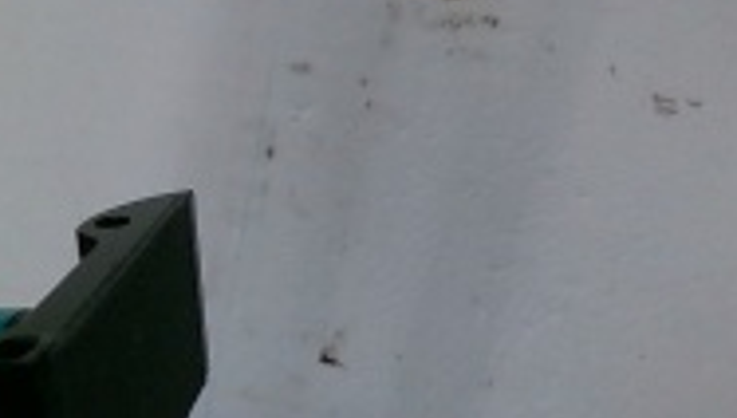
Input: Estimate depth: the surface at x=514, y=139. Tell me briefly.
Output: The surface at x=514, y=139 lies at roughly 289 mm from the camera.
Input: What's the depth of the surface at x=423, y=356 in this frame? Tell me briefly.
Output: From the viewpoint of this photo, the surface at x=423, y=356 is 295 mm away.
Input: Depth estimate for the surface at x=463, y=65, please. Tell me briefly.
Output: The z-distance from the camera to the surface at x=463, y=65 is 293 mm.
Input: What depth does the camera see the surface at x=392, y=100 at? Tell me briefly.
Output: Along the camera's viewing axis, the surface at x=392, y=100 is 298 mm out.
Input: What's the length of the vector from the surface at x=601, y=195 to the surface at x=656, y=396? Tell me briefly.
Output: The real-world distance between the surface at x=601, y=195 and the surface at x=656, y=396 is approximately 70 mm.
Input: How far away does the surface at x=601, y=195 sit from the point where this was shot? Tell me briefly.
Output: The range from the camera to the surface at x=601, y=195 is 283 mm.
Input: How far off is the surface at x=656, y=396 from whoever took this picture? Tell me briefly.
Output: Measured from the camera, the surface at x=656, y=396 is 279 mm away.
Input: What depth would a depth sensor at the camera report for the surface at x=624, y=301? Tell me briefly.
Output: The camera is separated from the surface at x=624, y=301 by 281 mm.
